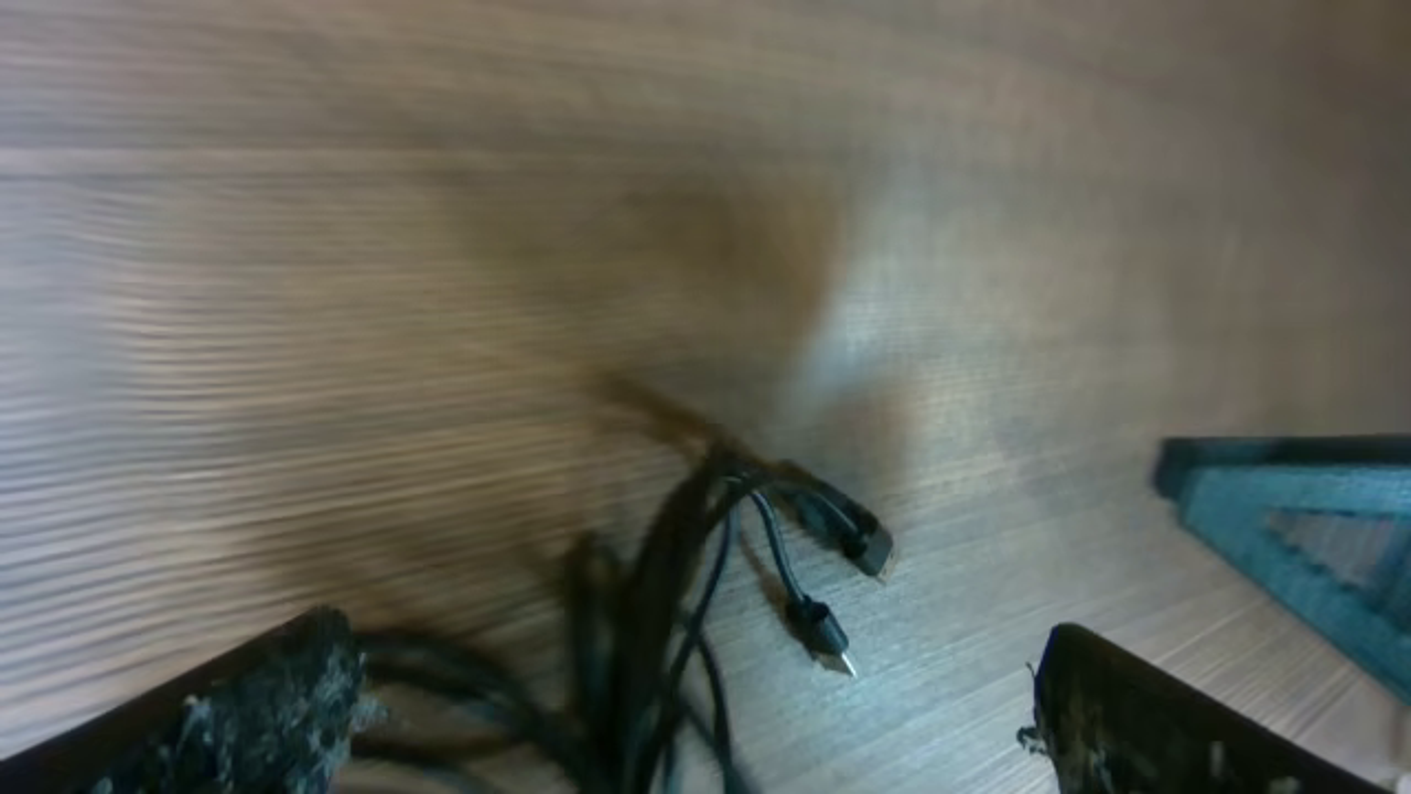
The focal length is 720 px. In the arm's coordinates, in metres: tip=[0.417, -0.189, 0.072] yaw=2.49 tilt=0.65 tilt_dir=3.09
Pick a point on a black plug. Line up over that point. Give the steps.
Black plug: pixel (830, 514)
Where the gripper would land: (510, 510)
Error right in the image ≈ 0.098 m
Error up in the image ≈ -0.015 m
Image right, in the arm's axes = (cos(yaw), sin(yaw)) = (cos(2.49), sin(2.49)) = (-0.795, 0.606)
Image up, in the arm's axes = (-sin(yaw), cos(yaw)) = (-0.606, -0.795)
Move = error right × image right + error up × image up = 0.098 × (-0.795, 0.606) + (-0.015) × (-0.606, -0.795) = (-0.069, 0.071) m
Goal = tip + move = (0.417, -0.189) + (-0.069, 0.071) = (0.348, -0.118) m
Distance to move = √((-0.069)² + 0.071²) = 0.099 m
Already lined up (within 0.02 m)? 0.099 ≥ 0.02, so no
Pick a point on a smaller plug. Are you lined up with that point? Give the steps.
Smaller plug: pixel (810, 616)
Where the gripper would land: (510, 510)
Error right in the image ≈ 0.094 m
Error up in the image ≈ -0.047 m
Image right, in the arm's axes = (cos(yaw), sin(yaw)) = (cos(2.49), sin(2.49)) = (-0.795, 0.606)
Image up, in the arm's axes = (-sin(yaw), cos(yaw)) = (-0.606, -0.795)
Move = error right × image right + error up × image up = 0.094 × (-0.795, 0.606) + (-0.047) × (-0.606, -0.795) = (-0.046, 0.094) m
Goal = tip + move = (0.417, -0.189) + (-0.046, 0.094) = (0.371, -0.095) m
Distance to move = √((-0.046)² + 0.094²) = 0.105 m
Lined up (within 0.02 m)? 0.105 ≥ 0.02, so no
